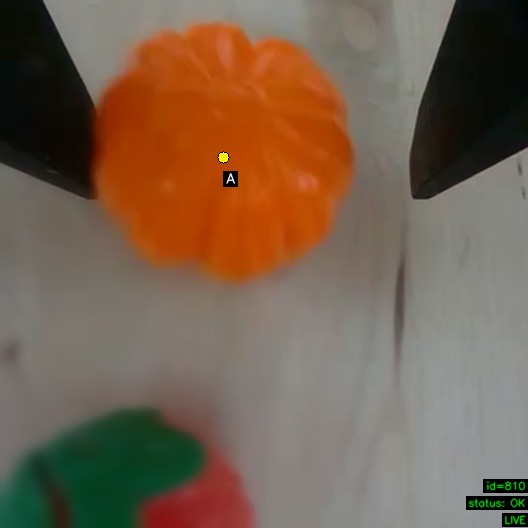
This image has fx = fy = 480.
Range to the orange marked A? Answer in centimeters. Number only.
8.5
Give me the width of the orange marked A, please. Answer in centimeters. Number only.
5.0
